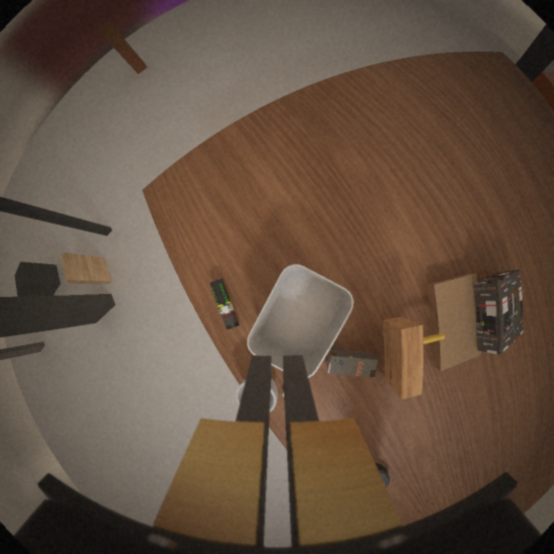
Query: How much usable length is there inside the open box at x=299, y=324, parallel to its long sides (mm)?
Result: 98
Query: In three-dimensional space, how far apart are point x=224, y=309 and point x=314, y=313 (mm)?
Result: 112
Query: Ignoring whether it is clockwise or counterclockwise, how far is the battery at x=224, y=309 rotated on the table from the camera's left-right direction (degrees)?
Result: 69
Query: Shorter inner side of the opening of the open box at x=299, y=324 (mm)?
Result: 73
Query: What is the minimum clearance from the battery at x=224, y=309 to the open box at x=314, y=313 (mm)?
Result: 28
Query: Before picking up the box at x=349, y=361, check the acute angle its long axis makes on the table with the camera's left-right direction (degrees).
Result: 7
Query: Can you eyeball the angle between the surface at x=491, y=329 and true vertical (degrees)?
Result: 16
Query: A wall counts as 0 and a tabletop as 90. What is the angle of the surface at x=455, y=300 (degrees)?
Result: 90
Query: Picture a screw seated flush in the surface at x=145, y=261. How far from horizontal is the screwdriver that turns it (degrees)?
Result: 90
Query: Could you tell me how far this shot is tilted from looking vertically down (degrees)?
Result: 8
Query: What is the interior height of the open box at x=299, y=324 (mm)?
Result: 69
